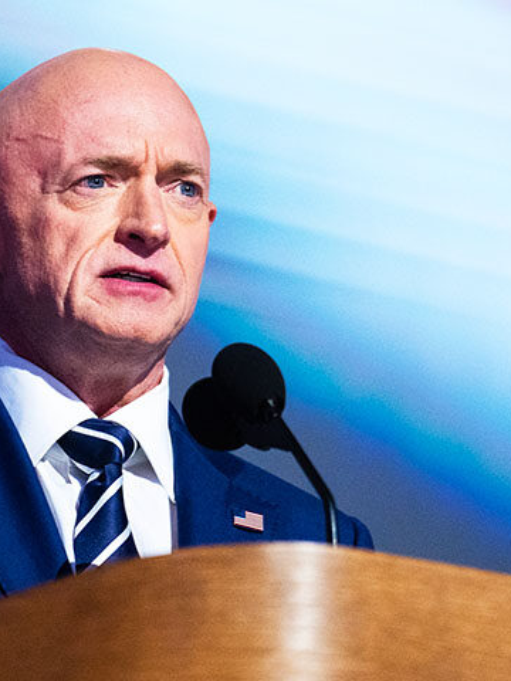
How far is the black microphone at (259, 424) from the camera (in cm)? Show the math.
Edge pixels: (181, 405), (338, 525)
Real size across the view ~ 12.5 cm
Size in pixels = sqrt((338 - 181)**2 + (525 - 405)**2) = 198 px
Focal length ~ 4700 px
Depth = focal length * real size / size in pixels = 4700 * 12.5 / 198 = 296.7 cm
